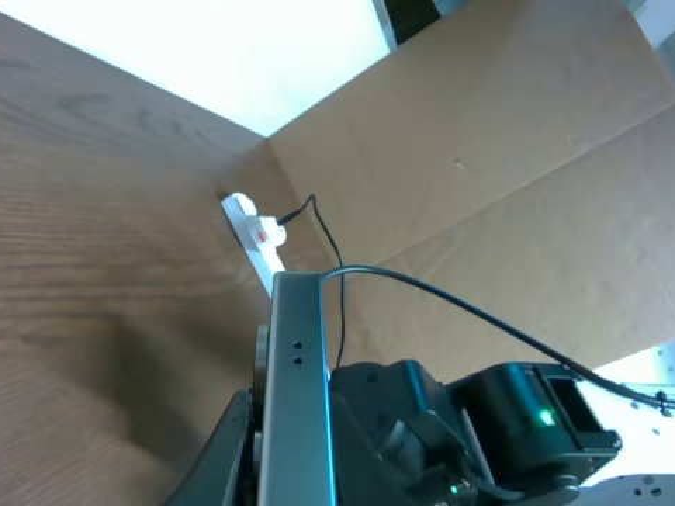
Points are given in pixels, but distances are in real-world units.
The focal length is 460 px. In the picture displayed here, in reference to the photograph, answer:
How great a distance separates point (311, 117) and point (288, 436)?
3.705ft

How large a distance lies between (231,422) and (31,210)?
0.380 metres

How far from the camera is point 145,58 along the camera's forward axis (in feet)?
2.144

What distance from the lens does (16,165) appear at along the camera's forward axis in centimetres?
37.2

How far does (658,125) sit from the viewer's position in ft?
3.119

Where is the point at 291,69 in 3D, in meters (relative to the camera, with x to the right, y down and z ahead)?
(-0.094, -0.373, 0.923)

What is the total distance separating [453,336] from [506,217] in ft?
0.943

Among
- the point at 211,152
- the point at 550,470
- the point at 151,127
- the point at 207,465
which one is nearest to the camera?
the point at 207,465

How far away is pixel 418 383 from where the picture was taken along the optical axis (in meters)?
0.248

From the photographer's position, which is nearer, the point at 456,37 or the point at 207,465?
the point at 207,465

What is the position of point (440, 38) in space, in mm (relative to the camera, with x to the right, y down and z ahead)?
(232, -485, 1050)

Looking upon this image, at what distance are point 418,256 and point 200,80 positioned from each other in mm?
599

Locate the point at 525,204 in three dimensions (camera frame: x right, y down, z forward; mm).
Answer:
(401, -104, 1012)

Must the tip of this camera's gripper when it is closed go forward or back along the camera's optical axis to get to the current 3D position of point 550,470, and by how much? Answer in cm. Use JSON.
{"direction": "forward", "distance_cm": 15.9}

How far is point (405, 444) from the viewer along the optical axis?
0.796 ft

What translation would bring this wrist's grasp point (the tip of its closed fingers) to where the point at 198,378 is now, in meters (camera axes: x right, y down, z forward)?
(-0.133, 0.094, 0.360)

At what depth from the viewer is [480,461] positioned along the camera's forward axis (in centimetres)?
27.3

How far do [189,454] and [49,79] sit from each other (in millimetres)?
421

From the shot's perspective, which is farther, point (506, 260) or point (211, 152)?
point (506, 260)

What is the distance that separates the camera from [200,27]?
0.660 m

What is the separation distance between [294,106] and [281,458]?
1.095 metres

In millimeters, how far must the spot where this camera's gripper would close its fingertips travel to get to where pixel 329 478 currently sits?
29

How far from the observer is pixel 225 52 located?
0.749 meters

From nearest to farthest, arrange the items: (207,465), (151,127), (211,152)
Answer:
(207,465) < (151,127) < (211,152)

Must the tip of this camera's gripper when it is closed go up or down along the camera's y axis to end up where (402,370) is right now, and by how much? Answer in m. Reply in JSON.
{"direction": "down", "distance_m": 0.030}

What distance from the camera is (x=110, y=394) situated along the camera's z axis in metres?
0.345

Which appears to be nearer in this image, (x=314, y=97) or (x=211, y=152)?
(x=211, y=152)
